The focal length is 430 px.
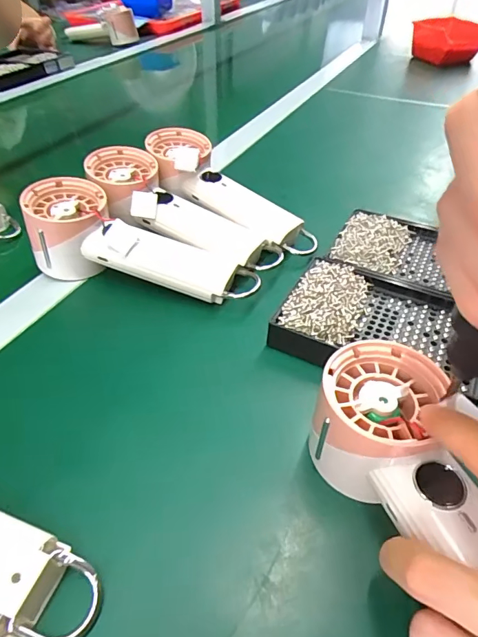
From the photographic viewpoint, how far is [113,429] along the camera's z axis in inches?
11.14

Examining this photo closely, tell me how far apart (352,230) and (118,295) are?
20.6cm

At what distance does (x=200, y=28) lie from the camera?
117.0 cm

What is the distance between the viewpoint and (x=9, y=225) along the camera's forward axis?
42.0 centimetres

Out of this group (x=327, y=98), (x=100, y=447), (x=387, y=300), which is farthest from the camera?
(x=327, y=98)

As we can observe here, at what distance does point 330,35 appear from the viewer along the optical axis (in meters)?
2.13

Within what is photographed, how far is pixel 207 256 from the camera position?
1.134 feet

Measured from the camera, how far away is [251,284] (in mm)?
352

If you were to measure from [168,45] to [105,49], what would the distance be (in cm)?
18.8

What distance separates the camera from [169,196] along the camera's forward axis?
15.06 inches

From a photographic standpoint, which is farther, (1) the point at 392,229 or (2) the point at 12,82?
(2) the point at 12,82

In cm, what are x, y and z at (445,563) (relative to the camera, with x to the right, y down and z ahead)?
(7.1, 8.4, 14.6)

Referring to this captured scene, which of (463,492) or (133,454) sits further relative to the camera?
(133,454)

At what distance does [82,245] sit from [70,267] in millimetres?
24

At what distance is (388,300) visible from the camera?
0.32 metres

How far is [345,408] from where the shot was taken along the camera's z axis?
21.2 centimetres

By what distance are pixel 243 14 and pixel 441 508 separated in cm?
160.5

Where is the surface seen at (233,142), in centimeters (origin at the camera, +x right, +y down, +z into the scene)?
(-0.7, -25.3, 61.4)

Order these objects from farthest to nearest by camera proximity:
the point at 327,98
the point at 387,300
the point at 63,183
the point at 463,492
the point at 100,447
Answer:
the point at 327,98
the point at 63,183
the point at 387,300
the point at 100,447
the point at 463,492

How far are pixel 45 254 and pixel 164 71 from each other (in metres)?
1.08

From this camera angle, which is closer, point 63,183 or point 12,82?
point 63,183

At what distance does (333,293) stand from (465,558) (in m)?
0.18

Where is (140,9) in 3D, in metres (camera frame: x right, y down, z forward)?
(-0.258, -0.814, 1.127)
